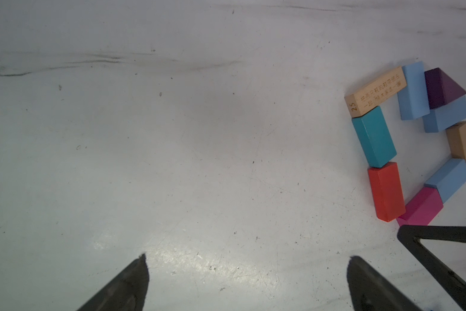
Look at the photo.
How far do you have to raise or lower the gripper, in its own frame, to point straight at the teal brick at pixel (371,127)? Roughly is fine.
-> 1 centimeter up
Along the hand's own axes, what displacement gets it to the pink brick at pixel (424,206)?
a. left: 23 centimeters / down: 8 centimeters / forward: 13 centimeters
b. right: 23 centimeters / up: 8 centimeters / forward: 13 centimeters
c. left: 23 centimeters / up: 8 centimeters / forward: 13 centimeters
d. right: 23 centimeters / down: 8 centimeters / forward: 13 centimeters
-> d. right: 23 centimeters / down: 8 centimeters / forward: 13 centimeters
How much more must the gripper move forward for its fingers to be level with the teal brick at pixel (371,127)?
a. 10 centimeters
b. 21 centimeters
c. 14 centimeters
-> c. 14 centimeters
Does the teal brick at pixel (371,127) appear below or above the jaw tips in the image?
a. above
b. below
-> a. above
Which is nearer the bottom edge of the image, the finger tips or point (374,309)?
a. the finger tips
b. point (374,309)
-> b. point (374,309)
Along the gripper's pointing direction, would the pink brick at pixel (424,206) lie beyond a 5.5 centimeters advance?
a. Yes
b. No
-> a. Yes
